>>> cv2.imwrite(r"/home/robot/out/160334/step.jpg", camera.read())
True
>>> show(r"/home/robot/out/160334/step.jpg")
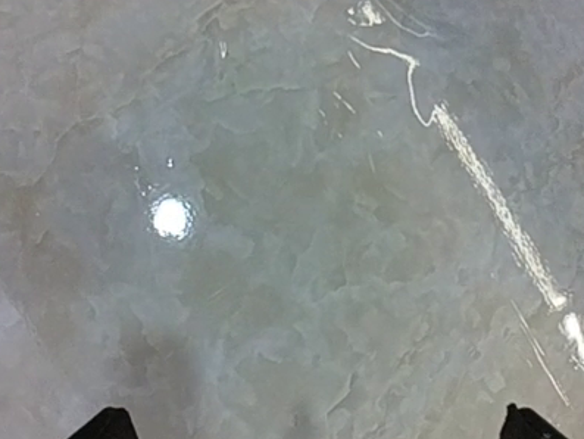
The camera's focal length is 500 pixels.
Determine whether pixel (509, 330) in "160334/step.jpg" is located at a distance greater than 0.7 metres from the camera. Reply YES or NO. NO
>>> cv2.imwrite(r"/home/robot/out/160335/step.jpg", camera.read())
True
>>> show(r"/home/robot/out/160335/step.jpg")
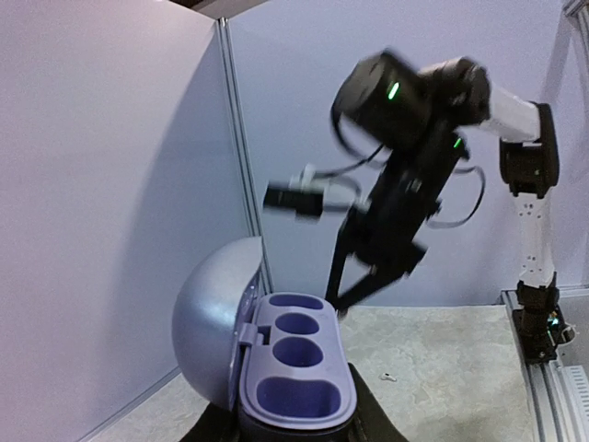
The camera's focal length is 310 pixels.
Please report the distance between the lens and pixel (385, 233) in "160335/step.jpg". 0.248 metres
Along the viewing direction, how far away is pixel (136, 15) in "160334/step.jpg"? 0.265 metres
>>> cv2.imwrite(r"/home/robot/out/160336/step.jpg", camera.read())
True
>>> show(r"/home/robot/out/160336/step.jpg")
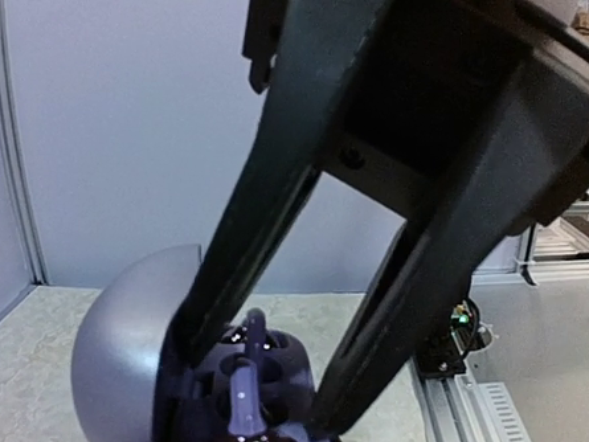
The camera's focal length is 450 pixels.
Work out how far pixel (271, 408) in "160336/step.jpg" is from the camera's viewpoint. 0.072 metres
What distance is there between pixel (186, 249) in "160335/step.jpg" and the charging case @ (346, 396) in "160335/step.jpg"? 0.741 metres
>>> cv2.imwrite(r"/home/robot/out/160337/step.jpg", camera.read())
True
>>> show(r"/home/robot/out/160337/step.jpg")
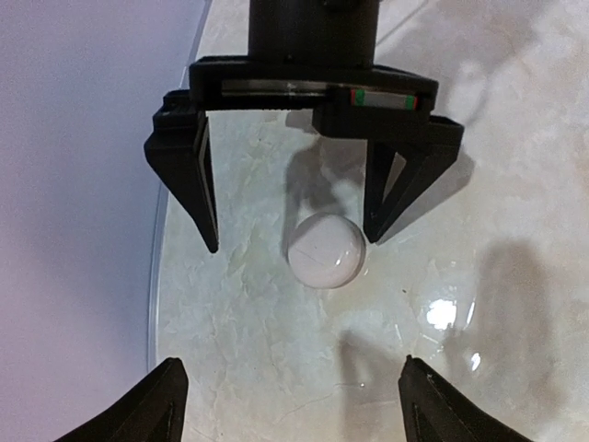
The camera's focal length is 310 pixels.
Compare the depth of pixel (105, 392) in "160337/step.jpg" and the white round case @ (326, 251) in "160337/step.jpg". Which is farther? pixel (105, 392) in "160337/step.jpg"
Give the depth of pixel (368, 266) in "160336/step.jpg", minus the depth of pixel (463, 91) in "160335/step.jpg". 0.639 metres
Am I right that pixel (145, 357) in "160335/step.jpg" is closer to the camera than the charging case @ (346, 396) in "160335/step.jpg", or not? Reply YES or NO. NO
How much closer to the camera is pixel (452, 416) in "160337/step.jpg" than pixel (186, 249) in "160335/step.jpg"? 0.691 metres
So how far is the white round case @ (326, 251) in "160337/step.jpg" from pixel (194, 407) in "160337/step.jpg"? 0.196 metres
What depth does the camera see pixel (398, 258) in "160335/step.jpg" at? 0.249 metres
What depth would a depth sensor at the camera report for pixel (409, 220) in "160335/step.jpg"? 0.249 metres
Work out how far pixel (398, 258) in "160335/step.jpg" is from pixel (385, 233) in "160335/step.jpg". 0.025 metres
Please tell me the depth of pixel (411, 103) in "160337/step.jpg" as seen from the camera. 0.114 metres
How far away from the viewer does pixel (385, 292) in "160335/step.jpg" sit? 0.864 metres
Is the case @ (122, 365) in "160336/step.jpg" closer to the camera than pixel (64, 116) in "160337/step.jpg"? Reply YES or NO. YES
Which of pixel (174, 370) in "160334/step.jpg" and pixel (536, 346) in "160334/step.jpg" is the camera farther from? pixel (536, 346) in "160334/step.jpg"
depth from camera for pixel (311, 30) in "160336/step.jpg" 0.074 metres
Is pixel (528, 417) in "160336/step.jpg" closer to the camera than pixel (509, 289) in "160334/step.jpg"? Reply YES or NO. NO
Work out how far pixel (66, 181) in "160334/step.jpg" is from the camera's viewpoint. 0.245 metres
